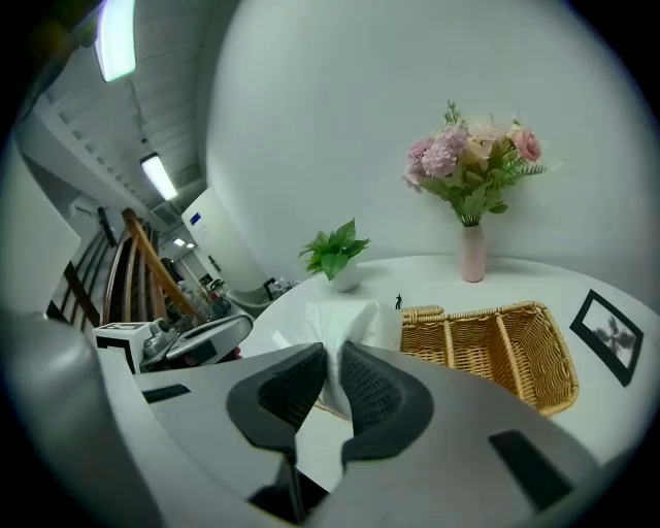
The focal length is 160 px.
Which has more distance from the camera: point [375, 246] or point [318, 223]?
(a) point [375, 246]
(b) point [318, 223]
(b)
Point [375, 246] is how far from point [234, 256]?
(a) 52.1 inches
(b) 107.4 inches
(b)
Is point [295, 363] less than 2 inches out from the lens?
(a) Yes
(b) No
(b)
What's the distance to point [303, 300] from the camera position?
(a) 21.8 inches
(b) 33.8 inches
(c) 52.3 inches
(a)
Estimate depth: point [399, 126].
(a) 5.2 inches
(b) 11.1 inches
(b)
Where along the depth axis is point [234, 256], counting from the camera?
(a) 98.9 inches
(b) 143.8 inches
(a)
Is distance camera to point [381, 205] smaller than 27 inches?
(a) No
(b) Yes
(b)
